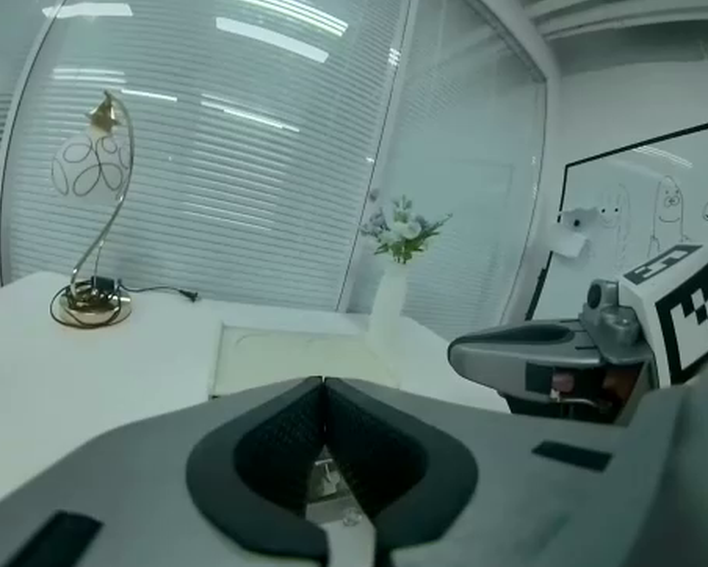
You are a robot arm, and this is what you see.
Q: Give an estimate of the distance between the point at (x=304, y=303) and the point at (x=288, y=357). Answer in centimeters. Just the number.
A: 41.1
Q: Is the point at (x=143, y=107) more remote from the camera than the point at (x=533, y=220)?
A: no
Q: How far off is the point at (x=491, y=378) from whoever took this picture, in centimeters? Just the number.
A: 14.5
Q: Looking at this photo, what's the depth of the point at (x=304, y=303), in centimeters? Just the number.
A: 71.4
